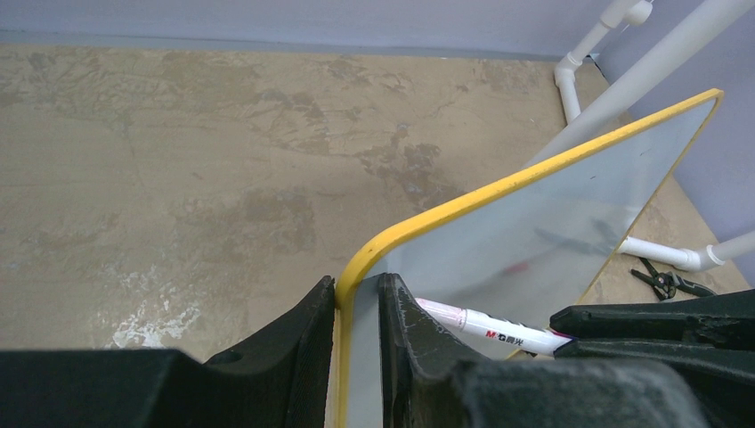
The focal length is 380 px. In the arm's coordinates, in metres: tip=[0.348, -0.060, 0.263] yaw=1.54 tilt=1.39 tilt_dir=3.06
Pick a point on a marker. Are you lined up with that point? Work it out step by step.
Marker: at (539, 341)
Going straight down, the gripper lands at: (362, 280)
Offset right in the picture ≈ 0.072 m
Offset up in the picture ≈ -0.019 m
Picture right, in the arm's axes = (cos(yaw), sin(yaw)) = (cos(1.54), sin(1.54)) = (0.031, 1.000)
Picture up, in the arm's axes = (-sin(yaw), cos(yaw)) = (-1.000, 0.031)
Move = offset right * picture right + offset up * picture up = 0.072 * (0.031, 1.000) + (-0.019) * (-1.000, 0.031) = (0.021, 0.071) m
Target = tip + move = (0.348, -0.060) + (0.021, 0.071) = (0.369, 0.011) m
Length of the move = sqrt(0.021^2 + 0.071^2) = 0.074 m
Lined up (within 0.02 m)? 0.074 >= 0.02, so no
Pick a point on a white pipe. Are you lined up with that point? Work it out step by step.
White pipe: at (651, 73)
Going straight down, the gripper lands at: (362, 280)
Offset right in the picture ≈ 0.233 m
Offset up in the picture ≈ 0.202 m
Picture right, in the arm's axes = (cos(yaw), sin(yaw)) = (cos(1.54), sin(1.54)) = (0.031, 1.000)
Picture up, in the arm's axes = (-sin(yaw), cos(yaw)) = (-1.000, 0.031)
Move = offset right * picture right + offset up * picture up = 0.233 * (0.031, 1.000) + 0.202 * (-1.000, 0.031) = (-0.195, 0.239) m
Target = tip + move = (0.348, -0.060) + (-0.195, 0.239) = (0.153, 0.179) m
Length of the move = sqrt((-0.195)^2 + 0.239^2) = 0.308 m
Lined up (within 0.02 m)? 0.308 >= 0.02, so no
